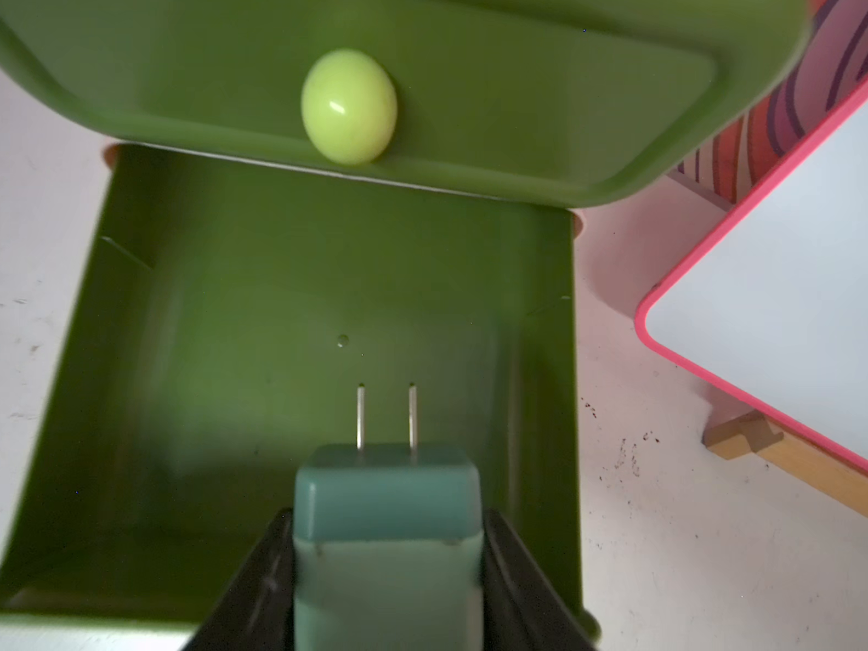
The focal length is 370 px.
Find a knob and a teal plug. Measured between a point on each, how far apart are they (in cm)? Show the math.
Knob: at (347, 107), depth ~ 8.8 cm
Teal plug: at (386, 494), depth ~ 7.3 cm
Difference across the image ~ 8.0 cm
Depth difference = 8.8 - 7.3 = 1.5 cm
Total distance = sqrt(difference across the image**2 + depth difference**2) = sqrt(8.0**2 + 1.5**2) = 8.1 cm
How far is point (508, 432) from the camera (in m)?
0.18
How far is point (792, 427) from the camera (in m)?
0.23
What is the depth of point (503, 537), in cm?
7.7
